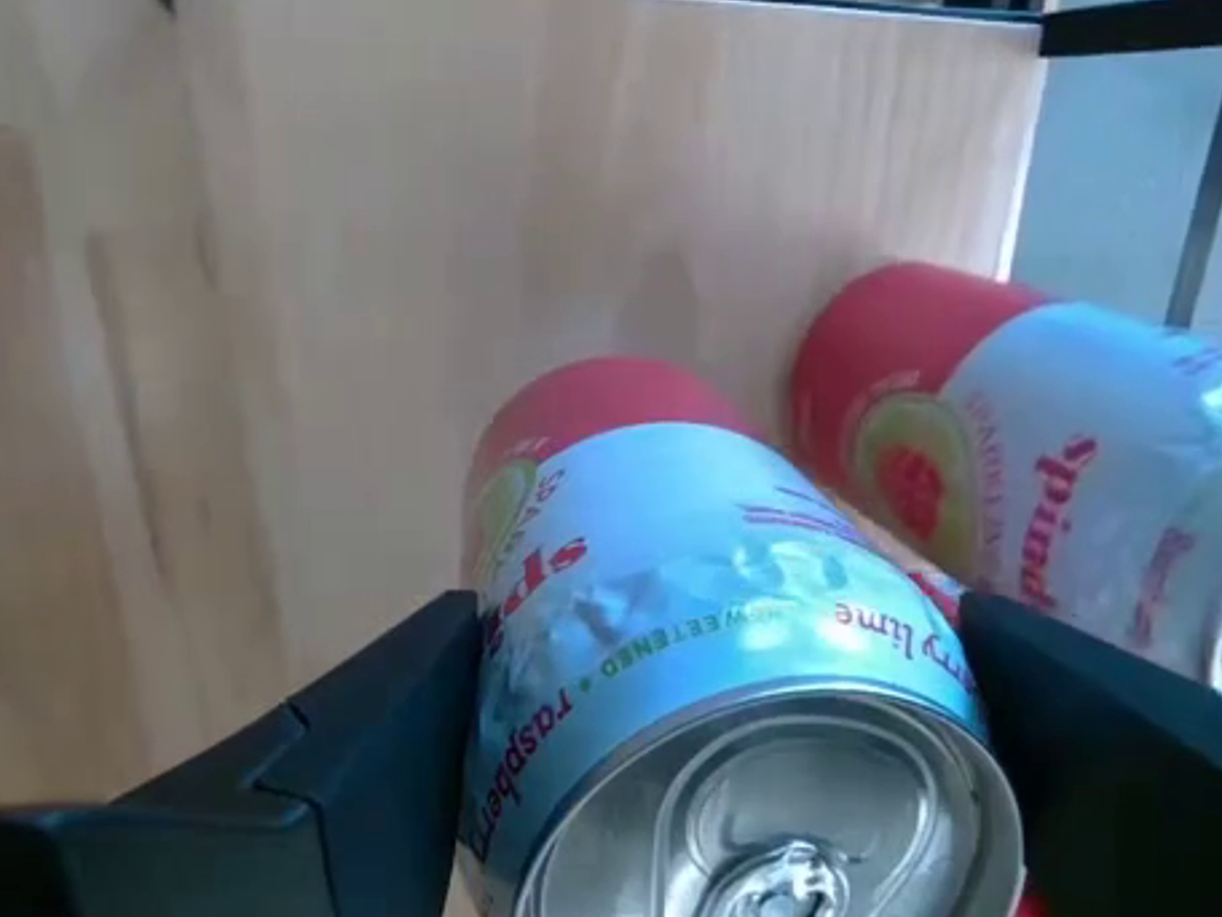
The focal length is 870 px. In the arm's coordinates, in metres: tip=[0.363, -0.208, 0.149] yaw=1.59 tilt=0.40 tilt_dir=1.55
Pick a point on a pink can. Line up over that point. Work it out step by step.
Pink can: pixel (708, 703)
Going straight down, the gripper lands at: (744, 627)
Error right in the image: about -0.018 m
Error up in the image: about 0.010 m (measured in the arm's xy plane; from this camera angle, the point appears below the landing spot)
Image right, in the arm's axes = (cos(yaw), sin(yaw)) = (cos(1.59), sin(1.59)) = (-0.019, 1.000)
Image up, in the arm's axes = (-sin(yaw), cos(yaw)) = (-1.000, -0.019)
Move = error right * image right + error up * image up = -0.018 * (-0.019, 1.000) + 0.010 * (-1.000, -0.019) = (-0.010, -0.018) m
New position = tip + move = (0.363, -0.208) + (-0.010, -0.018) = (0.353, -0.226) m
Distance to move = sqrt((-0.010)^2 + (-0.018)^2) = 0.021 m
Lined up before the move (within 0.02 m)? 0.021 >= 0.02, so no
